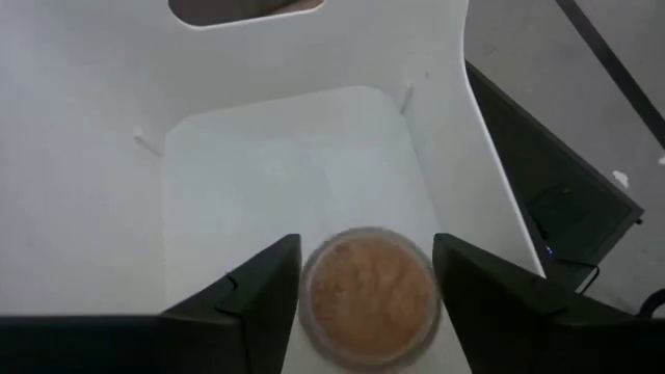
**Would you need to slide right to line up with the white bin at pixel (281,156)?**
No

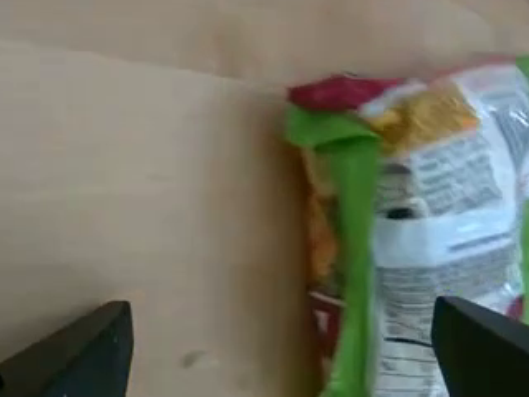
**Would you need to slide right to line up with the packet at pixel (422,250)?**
Yes

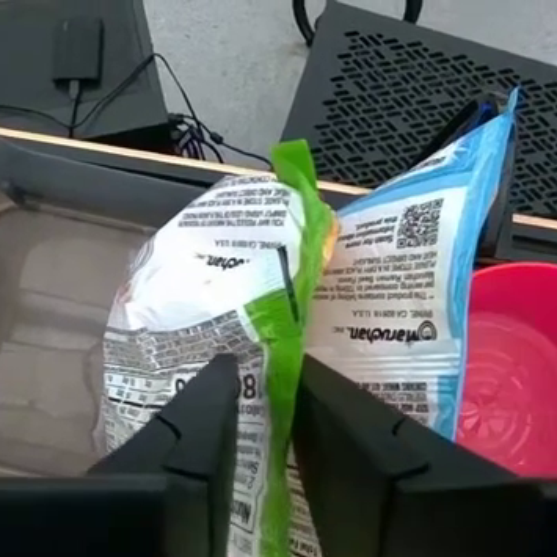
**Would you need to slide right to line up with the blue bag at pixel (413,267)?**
Yes

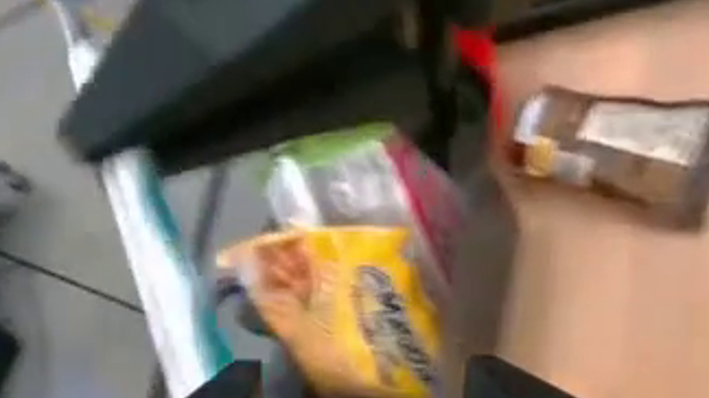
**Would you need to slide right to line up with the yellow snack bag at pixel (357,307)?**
Yes

